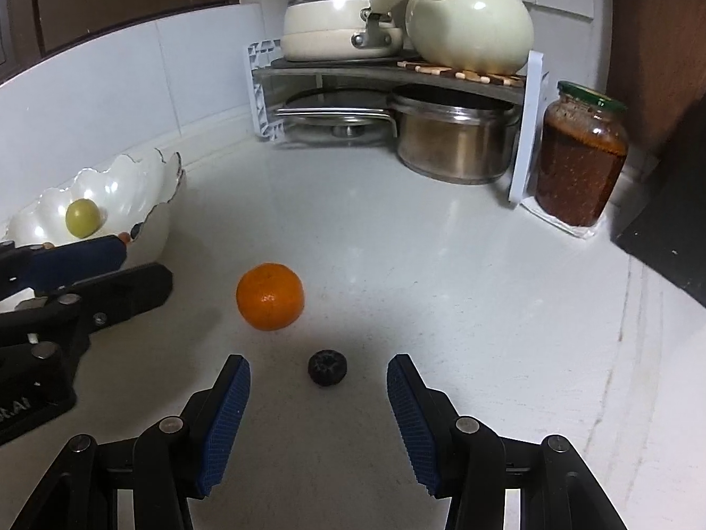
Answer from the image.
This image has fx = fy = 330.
Which horizontal direction does the bowl at (143, 184) take toward the dark blueberry at (327, 367) in this image, right or left?

Right.

To land on the bowl at (143, 184), should the dark blueberry at (327, 367) move up or down on screen?

Up.

Is the bowl at (143, 184) a place that the dark blueberry at (327, 367) reaches by moving closer to the camera or farther from the camera?

Farther.

Estimate the width of the dark blueberry at (327, 367): is it above 0.049 meters? (Y/N)

N.

